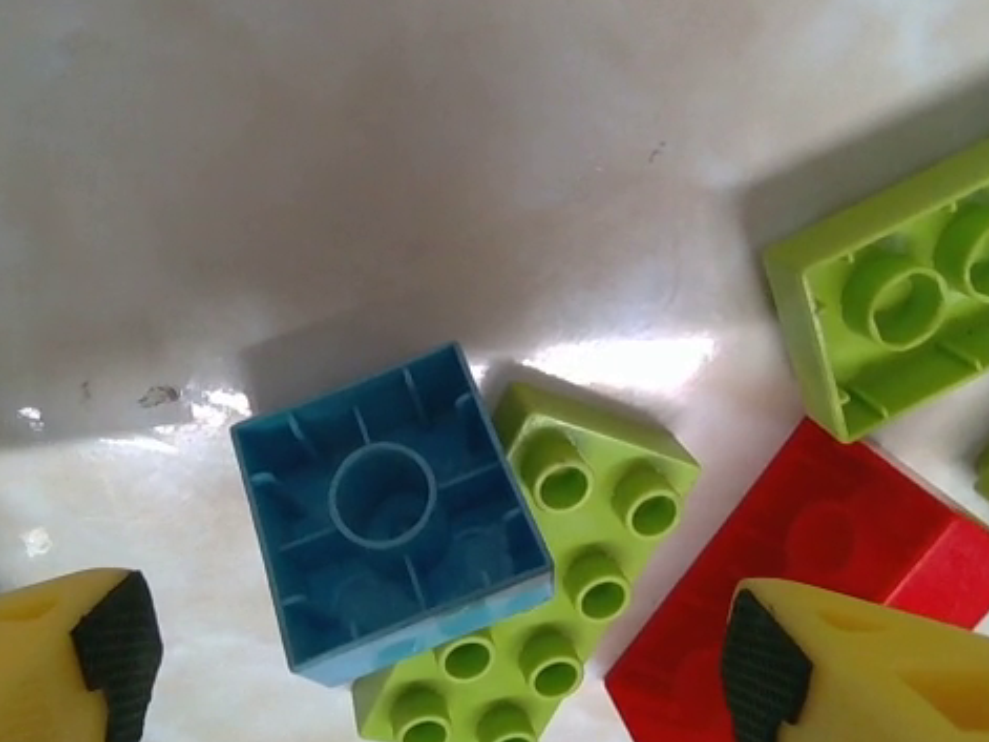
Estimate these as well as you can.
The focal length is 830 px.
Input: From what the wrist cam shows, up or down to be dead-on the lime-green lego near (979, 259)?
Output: up
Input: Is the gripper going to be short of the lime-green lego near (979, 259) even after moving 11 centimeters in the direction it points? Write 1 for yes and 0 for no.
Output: 0
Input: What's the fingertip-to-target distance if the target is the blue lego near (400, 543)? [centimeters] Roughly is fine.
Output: approximately 1 centimeter
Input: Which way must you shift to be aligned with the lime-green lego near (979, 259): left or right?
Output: right
